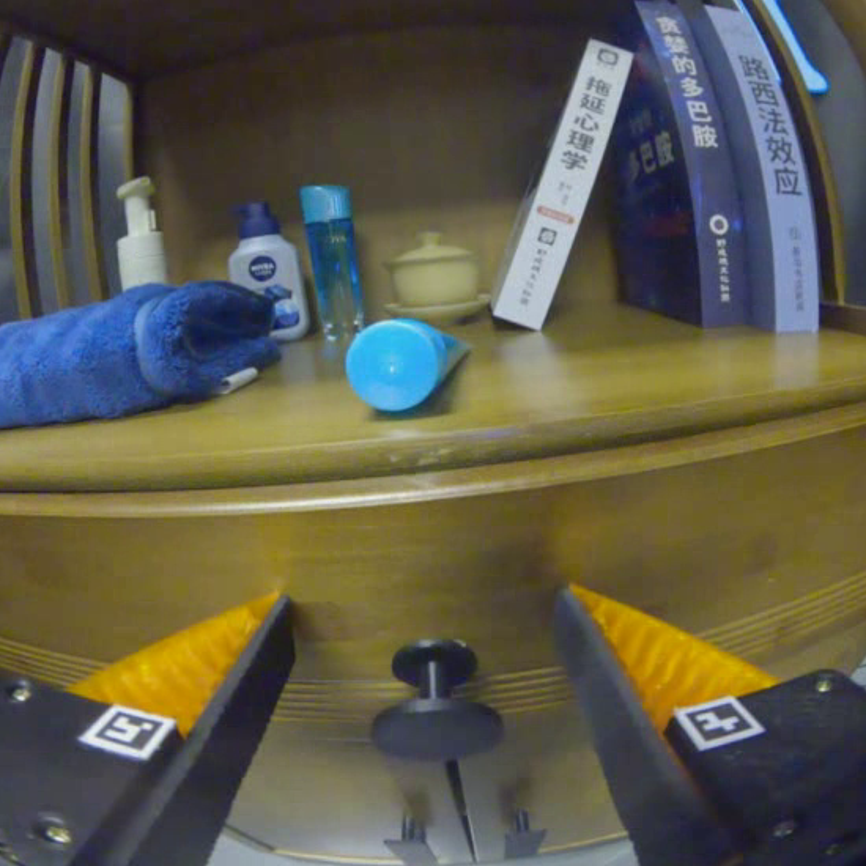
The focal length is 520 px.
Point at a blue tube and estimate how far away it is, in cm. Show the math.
Location: (399, 366)
Edge pixels: (351, 336), (441, 391)
Size in the image = √((441 - 351)² + (391 - 336)²) = 105 px
True size ≈ 3.6 cm
Distance from the camera = focal length × true size / size in the image = 520 × 3.6 / 105 = 17.8 cm
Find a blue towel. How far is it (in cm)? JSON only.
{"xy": [101, 356], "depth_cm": 19.9}
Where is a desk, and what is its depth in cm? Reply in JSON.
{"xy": [668, 389], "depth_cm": 17.0}
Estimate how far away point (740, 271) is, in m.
0.265
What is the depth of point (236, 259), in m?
0.399
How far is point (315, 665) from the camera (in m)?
0.146
